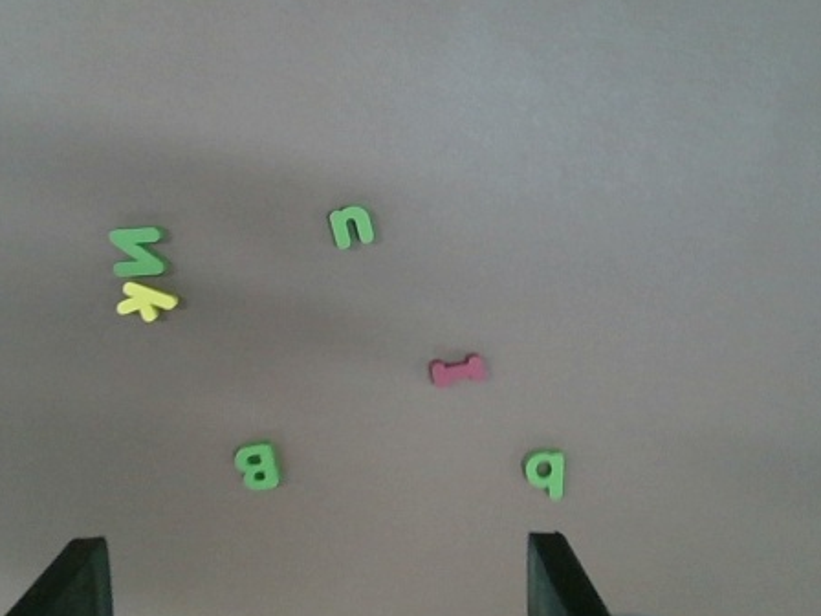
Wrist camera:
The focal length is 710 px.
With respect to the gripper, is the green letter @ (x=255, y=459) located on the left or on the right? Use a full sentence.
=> To reach the green letter @ (x=255, y=459), the hand has to go left.
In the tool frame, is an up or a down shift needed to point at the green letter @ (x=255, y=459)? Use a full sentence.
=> To aim directly at the green letter @ (x=255, y=459), the end effector must shift, in its own frame, down.
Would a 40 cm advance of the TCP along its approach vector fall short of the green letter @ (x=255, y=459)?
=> No
